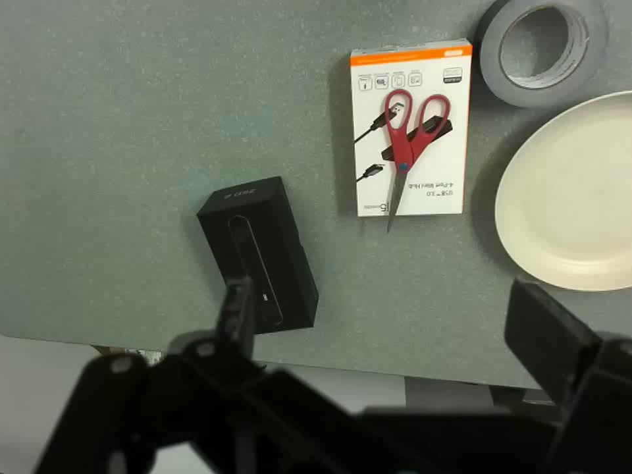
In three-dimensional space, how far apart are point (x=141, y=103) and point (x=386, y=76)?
33.0 cm
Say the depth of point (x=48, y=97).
65.5 cm
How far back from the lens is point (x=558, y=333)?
13.4 cm
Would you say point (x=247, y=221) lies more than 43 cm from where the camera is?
yes
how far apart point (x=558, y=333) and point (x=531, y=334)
1.5 cm
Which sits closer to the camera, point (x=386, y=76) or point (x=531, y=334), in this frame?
point (x=531, y=334)
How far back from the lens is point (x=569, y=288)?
65.7 cm
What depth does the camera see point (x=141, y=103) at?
64.2 cm
